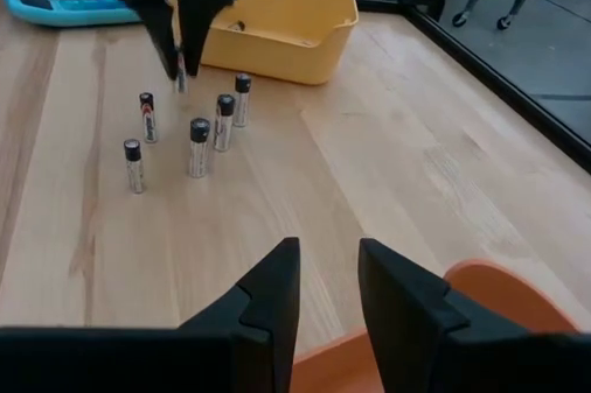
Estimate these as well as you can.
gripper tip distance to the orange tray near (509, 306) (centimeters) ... 12.2
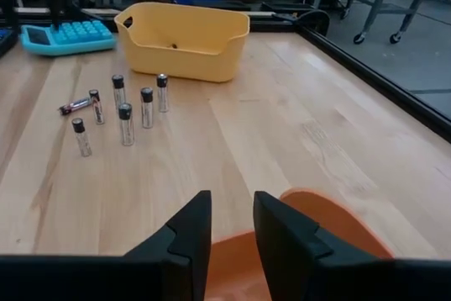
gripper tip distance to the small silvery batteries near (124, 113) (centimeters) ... 20.3
